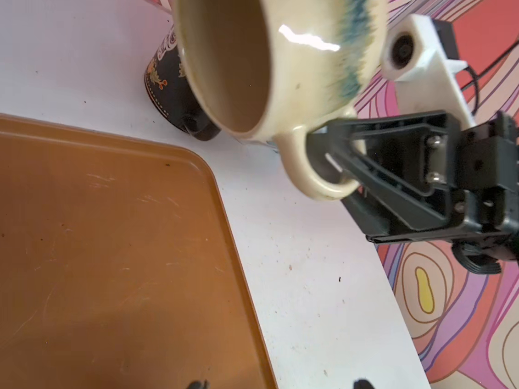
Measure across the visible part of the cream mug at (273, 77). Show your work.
Actual size ≈ 10.2 cm
Edge pixels: (187, 77), (371, 77)
Size in the image = 371 - 187 = 184 px
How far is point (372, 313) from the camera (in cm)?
55.1
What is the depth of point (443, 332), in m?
0.656
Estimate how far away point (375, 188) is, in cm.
17.0
